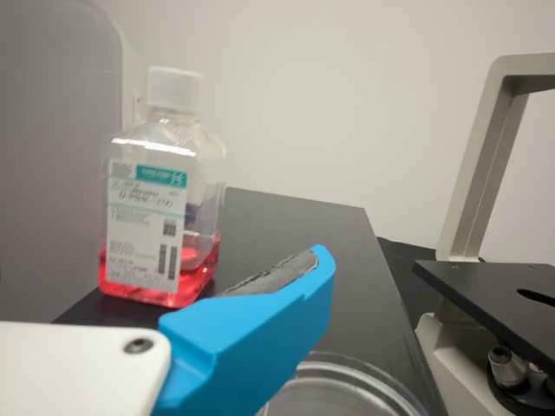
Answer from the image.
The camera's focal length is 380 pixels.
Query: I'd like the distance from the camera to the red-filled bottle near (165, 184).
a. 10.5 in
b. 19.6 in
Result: a
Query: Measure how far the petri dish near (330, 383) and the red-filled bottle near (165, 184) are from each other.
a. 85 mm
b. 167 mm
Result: b
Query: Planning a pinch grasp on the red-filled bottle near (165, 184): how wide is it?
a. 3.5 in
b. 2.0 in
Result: a
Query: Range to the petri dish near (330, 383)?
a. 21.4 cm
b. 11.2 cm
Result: a
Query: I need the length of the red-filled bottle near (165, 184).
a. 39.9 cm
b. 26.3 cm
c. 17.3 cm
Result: c
